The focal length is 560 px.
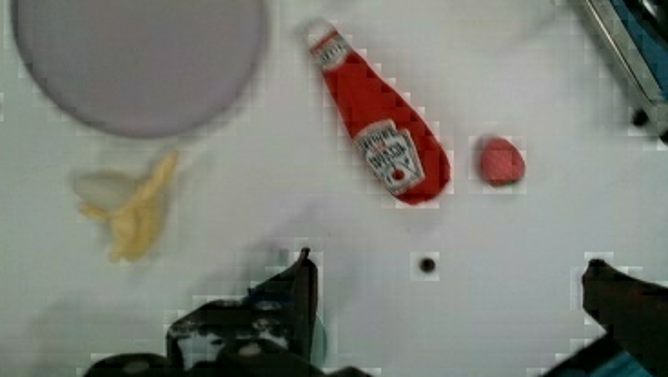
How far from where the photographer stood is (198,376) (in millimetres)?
102

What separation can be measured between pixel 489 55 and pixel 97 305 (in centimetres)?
48.7

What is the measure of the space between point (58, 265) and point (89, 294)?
0.145 ft

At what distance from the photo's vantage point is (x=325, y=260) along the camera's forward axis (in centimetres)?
58.9

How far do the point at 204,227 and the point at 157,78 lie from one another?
6.29 inches

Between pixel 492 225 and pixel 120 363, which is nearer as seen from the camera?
pixel 120 363

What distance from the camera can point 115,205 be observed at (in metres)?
0.568

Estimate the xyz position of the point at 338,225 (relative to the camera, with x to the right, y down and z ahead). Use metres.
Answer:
(0.005, 0.039, 0.587)

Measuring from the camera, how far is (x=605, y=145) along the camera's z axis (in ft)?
1.903

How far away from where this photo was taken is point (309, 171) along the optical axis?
1.922ft

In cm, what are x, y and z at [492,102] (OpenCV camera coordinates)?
(16.8, -9.1, 58.9)

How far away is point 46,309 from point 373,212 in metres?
0.355

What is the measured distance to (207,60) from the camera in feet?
1.722

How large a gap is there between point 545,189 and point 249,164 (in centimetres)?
31.1

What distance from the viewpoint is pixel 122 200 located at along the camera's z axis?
0.568 meters

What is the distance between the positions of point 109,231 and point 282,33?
0.274m

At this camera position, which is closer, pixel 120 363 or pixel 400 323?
pixel 120 363

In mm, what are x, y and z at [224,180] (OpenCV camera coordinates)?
(-115, -9, 583)

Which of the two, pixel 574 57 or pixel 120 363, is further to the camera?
pixel 574 57

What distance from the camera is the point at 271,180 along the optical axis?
1.928 feet

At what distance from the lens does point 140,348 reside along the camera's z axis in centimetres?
57.7
